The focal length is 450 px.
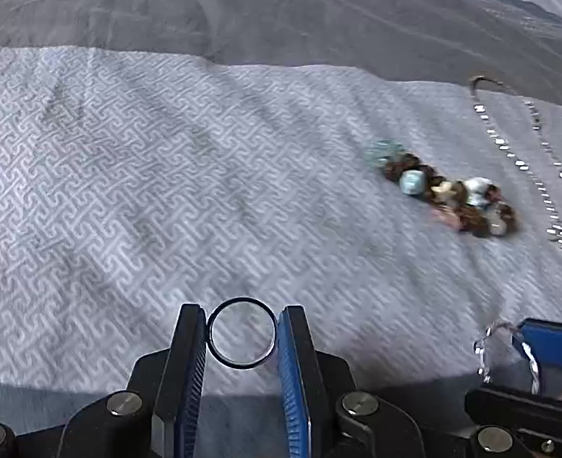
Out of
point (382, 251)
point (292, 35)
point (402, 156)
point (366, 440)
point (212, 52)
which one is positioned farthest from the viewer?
point (292, 35)

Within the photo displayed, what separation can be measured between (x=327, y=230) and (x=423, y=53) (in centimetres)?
18.5

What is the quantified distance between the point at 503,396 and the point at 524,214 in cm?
11.9

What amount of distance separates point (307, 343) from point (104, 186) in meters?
0.108

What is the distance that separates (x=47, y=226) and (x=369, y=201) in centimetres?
13.4

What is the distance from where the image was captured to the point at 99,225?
0.156 metres

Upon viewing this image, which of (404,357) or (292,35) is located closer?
(404,357)

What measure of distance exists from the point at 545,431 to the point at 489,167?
155 millimetres

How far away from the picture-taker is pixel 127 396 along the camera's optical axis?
3.04 inches

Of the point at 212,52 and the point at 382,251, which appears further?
the point at 212,52

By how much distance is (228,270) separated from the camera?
160 millimetres

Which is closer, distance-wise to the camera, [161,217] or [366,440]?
[366,440]

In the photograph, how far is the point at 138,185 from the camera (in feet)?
0.560

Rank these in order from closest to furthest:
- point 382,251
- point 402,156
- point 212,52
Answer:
point 382,251, point 402,156, point 212,52

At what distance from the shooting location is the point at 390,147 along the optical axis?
21.2cm

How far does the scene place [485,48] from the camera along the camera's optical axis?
0.324 meters

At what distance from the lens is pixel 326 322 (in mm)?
159

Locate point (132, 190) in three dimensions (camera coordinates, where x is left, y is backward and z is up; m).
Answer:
(0.058, -0.169, 0.015)

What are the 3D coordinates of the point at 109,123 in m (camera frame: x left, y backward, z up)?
(0.077, -0.187, 0.047)

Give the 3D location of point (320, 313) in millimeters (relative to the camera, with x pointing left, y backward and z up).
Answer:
(-14, -160, -31)

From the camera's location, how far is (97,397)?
123 millimetres

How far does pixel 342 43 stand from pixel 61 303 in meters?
0.230

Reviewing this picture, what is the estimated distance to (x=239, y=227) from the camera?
0.562 ft
